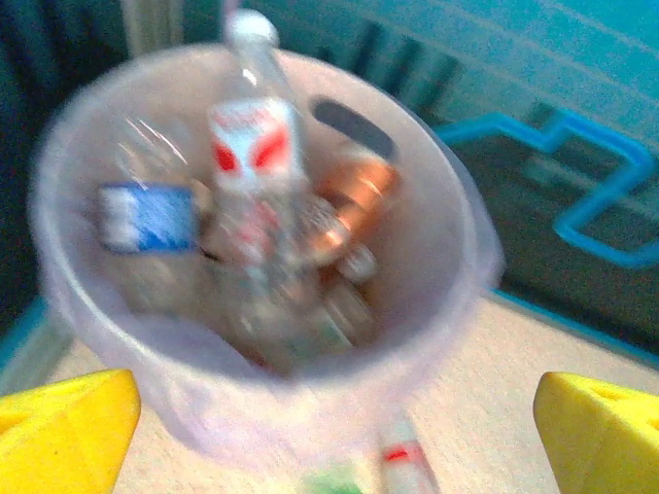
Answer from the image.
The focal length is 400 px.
Give me the range from the camera to pixel 639,102. (Unit: centimeters)
Somewhere near 38.0 cm.
What's the distance to pixel 462,191 from the camera position? (Unit: centimeters)
Approximately 28.4 cm.
What's the distance from my viewpoint to the red-label bottle at 253,144? (Unit: centimeters)
25.5 cm.
The brown bottle at 356,196 is it farther from camera than the blue-label bottle at 143,216?
Yes.
Estimate the distance from the camera to pixel 459,56. (Unit: centimeters)
Its depth is about 39.4 cm.
What's the as-the-crow-flies distance from pixel 459,56 to the blue-label bottle at 143,216? (Unit: centimeters)
It comes to 33.2 cm.
